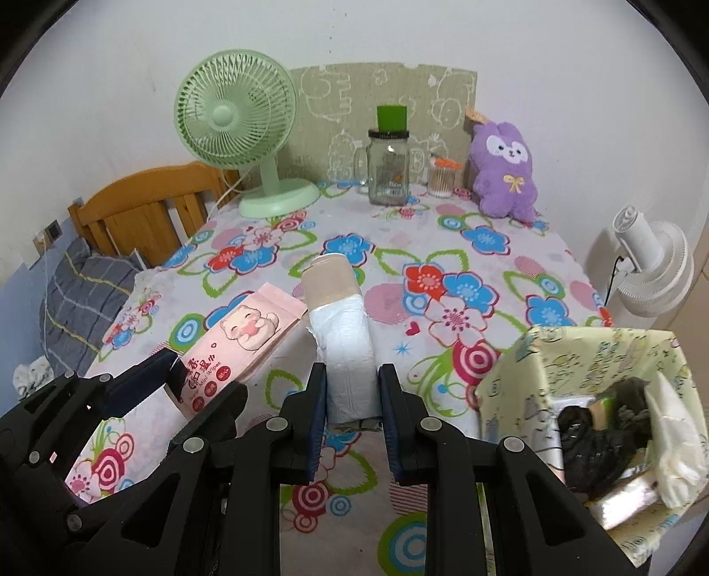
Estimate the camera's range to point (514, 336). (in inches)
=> Maybe 9.9 in.
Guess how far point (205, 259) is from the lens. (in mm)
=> About 391 mm.
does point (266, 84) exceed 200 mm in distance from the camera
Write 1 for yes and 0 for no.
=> 1
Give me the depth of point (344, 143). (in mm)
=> The camera is 529 mm from point (344, 143).
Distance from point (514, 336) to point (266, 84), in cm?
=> Best guess: 45.9 cm.
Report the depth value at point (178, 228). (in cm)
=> Around 72.4 cm.
